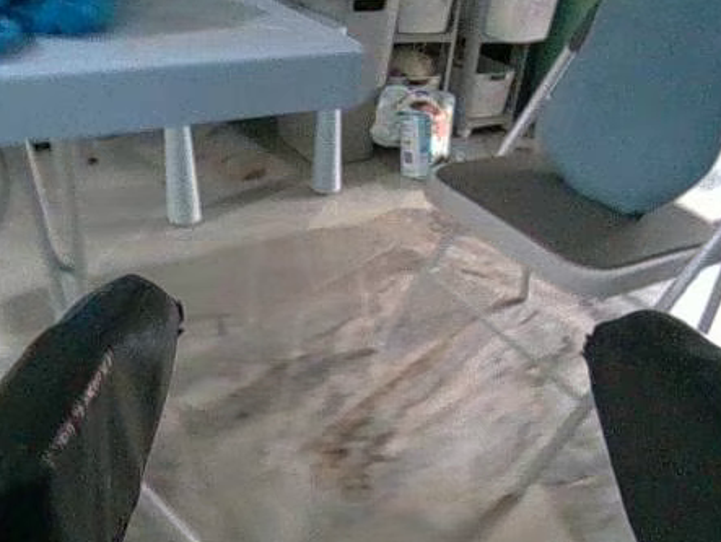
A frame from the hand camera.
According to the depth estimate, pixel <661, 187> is 103.1 cm from the camera.
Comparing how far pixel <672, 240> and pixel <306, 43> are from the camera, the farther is pixel <672, 240>.
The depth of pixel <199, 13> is 55.8 cm.
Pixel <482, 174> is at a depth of 112.6 cm.
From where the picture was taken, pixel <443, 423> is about 118.5 cm away.
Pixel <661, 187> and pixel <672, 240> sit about 8.7 cm from each other.
